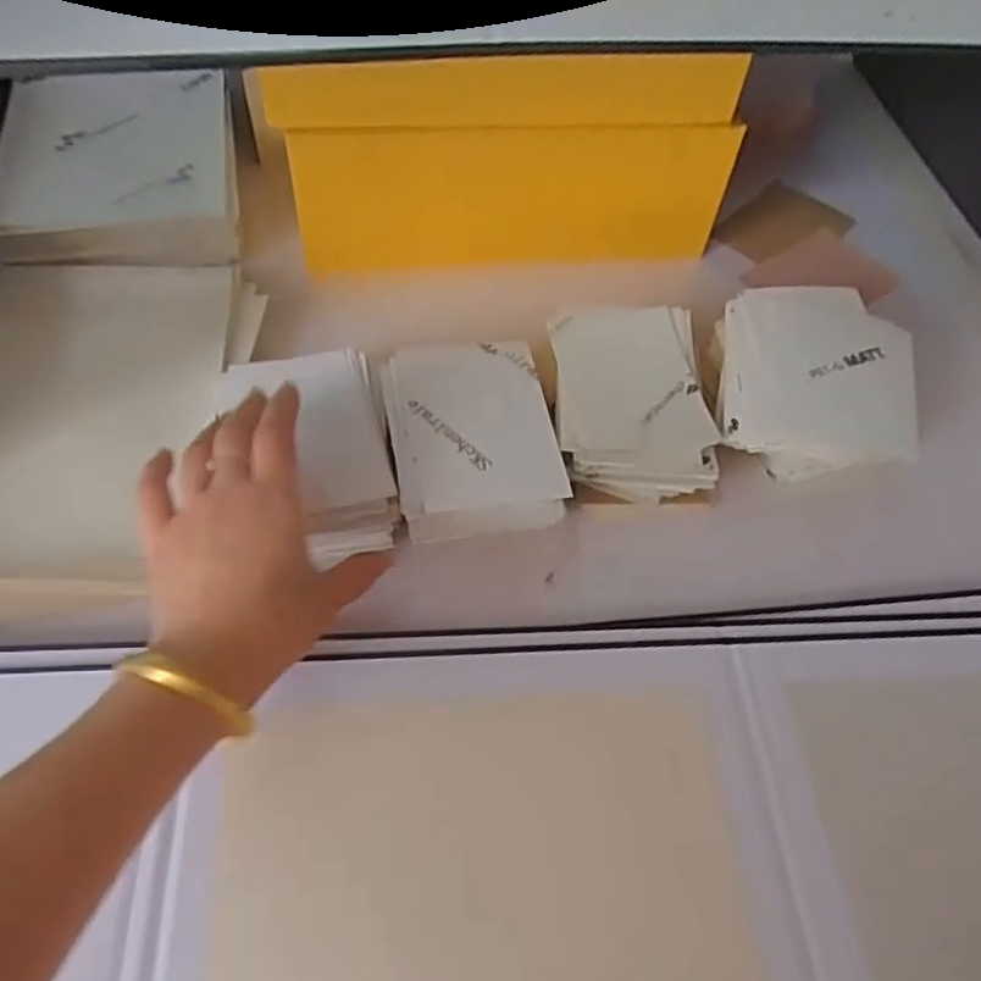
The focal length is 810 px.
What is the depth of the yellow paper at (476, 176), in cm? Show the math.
Opposite edges: (287, 167), (741, 148)
Real size ≈ 31.2 cm
Apparent size = √((741 − 287)² + (167 − 148)²) = 454 px
Depth = focal length × real size / apparent size = 810 × 31.2 / 454 = 55.7 cm
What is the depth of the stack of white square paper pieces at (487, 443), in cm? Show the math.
Opposite edges: (461, 344), (491, 533)
Real size ≈ 11.3 cm
Apparent size = √((491 − 461)² + (533 − 344)²) = 191 px
Depth = focal length × real size / apparent size = 810 × 11.3 / 191 = 47.9 cm
